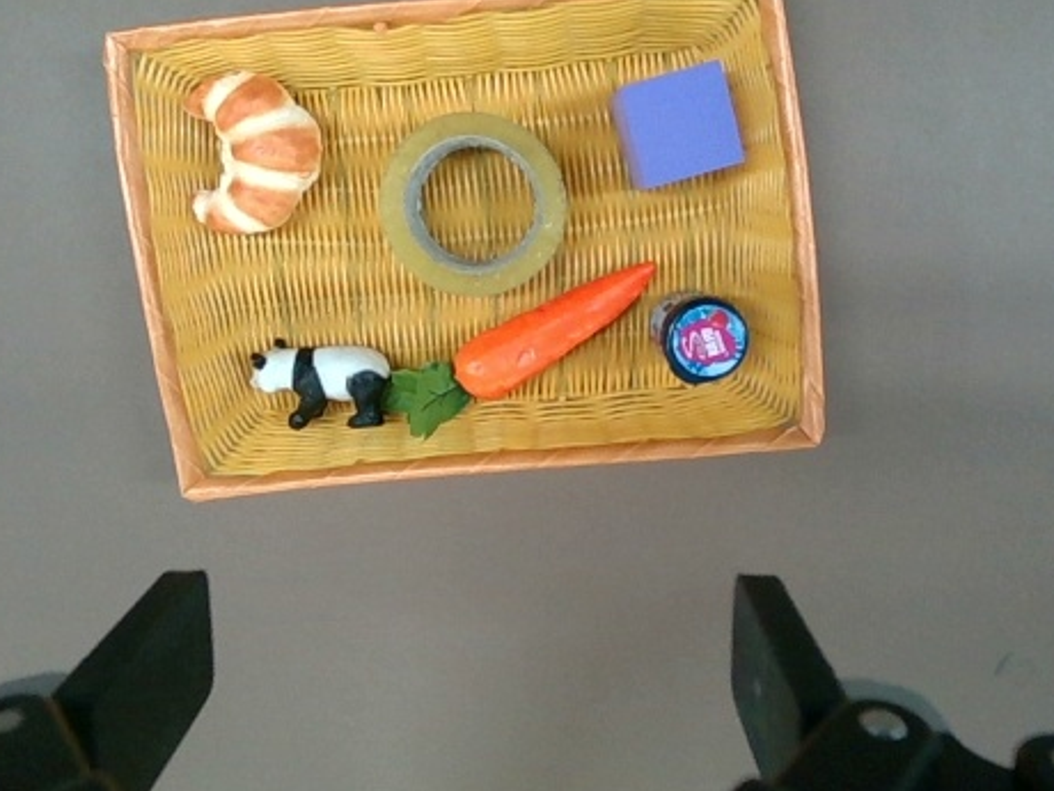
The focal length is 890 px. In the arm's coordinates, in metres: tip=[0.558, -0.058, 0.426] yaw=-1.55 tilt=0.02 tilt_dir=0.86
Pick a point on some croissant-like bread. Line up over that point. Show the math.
Croissant-like bread: at (269, 134)
Spot straight below the gripper: (523, 346)
Offset right in the picture ≈ -0.148 m
Offset up in the picture ≈ 0.133 m
Picture right, in the arm's axes = (cos(yaw), sin(yaw)) = (cos(-1.55), sin(-1.55)) = (0.021, -1.000)
Picture up, in the arm's axes = (-sin(yaw), cos(yaw)) = (1.000, 0.021)
Move = offset right × picture right + offset up × picture up = -0.148 × (0.021, -1.000) + 0.133 × (1.000, 0.021) = (0.130, 0.151) m
Goal = tip + move = (0.558, -0.058) + (0.130, 0.151) = (0.688, 0.093) m
Length of the move = √(0.130² + 0.151²) = 0.199 m
Lined up before the move (within 0.02 m)? 0.199 ≥ 0.02, so no
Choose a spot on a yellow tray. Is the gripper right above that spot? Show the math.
Yellow tray: at (537, 58)
Spot straight below the gripper: (523, 346)
Offset right in the picture ≈ 0.012 m
Offset up in the picture ≈ 0.180 m
Picture right, in the arm's axes = (cos(yaw), sin(yaw)) = (cos(-1.55), sin(-1.55)) = (0.021, -1.000)
Picture up, in the arm's axes = (-sin(yaw), cos(yaw)) = (1.000, 0.021)
Move = offset right × picture right + offset up × picture up = 0.012 × (0.021, -1.000) + 0.180 × (1.000, 0.021) = (0.180, -0.008) m
Goal = tip + move = (0.558, -0.058) + (0.180, -0.008) = (0.738, -0.066) m
Length of the move = √(0.180² + (-0.008)²) = 0.180 m
Lined up (within 0.02 m)? 0.180 ≥ 0.02, so no
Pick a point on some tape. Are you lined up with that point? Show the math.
Tape: at (445, 134)
Spot straight below the gripper: (523, 346)
Offset right in the picture ≈ -0.043 m
Offset up in the picture ≈ 0.130 m
Picture right, in the arm's axes = (cos(yaw), sin(yaw)) = (cos(-1.55), sin(-1.55)) = (0.021, -1.000)
Picture up, in the arm's axes = (-sin(yaw), cos(yaw)) = (1.000, 0.021)
Move = offset right × picture right + offset up × picture up = -0.043 × (0.021, -1.000) + 0.130 × (1.000, 0.021) = (0.129, 0.046) m
Goal = tip + move = (0.558, -0.058) + (0.129, 0.046) = (0.687, -0.012) m
Length of the move = √(0.129² + 0.046²) = 0.137 m
Lined up (within 0.02 m)? 0.137 ≥ 0.02, so no
